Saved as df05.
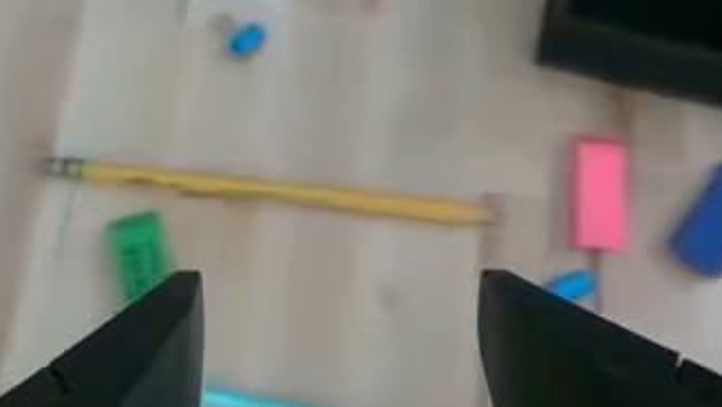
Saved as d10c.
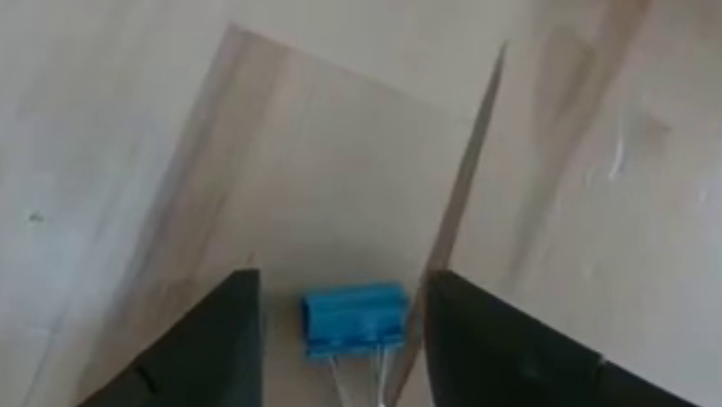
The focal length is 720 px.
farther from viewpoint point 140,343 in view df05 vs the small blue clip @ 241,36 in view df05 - the small blue clip @ 241,36 in view df05
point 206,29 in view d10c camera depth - 11.1 centimeters
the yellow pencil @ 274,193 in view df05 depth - 28.7 centimeters
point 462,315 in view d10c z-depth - 9.2 centimeters
